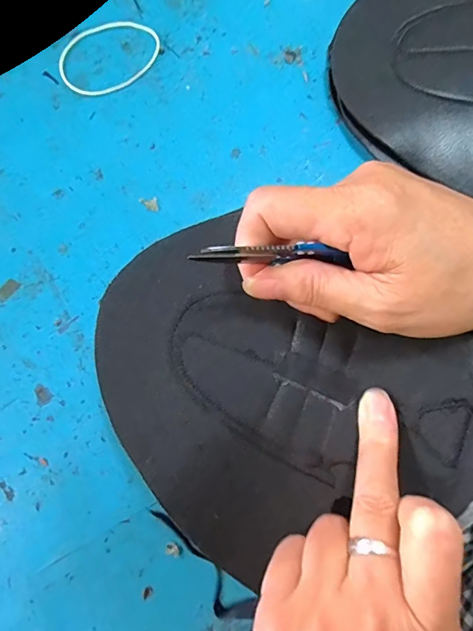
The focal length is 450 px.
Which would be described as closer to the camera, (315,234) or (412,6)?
(315,234)

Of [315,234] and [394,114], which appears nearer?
[315,234]

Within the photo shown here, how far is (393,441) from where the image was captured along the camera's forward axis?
19.5 centimetres

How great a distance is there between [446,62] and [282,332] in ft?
0.623

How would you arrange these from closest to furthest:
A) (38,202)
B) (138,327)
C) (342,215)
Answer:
(342,215) → (138,327) → (38,202)

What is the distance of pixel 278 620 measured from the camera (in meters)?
0.163

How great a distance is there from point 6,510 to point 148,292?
0.143 m

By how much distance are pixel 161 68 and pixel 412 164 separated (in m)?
0.169

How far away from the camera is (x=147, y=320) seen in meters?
0.209

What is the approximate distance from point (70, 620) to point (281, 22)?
0.371 m

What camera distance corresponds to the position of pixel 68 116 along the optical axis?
0.283 meters

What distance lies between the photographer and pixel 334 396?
0.692 feet

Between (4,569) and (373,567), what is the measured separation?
188mm

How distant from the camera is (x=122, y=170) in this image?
274mm

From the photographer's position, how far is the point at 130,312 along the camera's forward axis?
20.9cm

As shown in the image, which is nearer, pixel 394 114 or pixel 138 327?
pixel 138 327

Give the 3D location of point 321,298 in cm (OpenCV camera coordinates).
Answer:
(3.5, -0.7, 18.4)

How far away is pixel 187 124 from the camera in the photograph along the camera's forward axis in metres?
0.279

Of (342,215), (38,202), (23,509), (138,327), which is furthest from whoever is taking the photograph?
(38,202)

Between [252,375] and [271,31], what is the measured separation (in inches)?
8.97

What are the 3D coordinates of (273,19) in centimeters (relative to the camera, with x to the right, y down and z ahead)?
(2.4, -19.4, 29.2)

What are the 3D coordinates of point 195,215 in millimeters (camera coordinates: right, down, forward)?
(-24, -60, 268)

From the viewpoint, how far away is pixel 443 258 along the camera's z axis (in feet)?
0.544
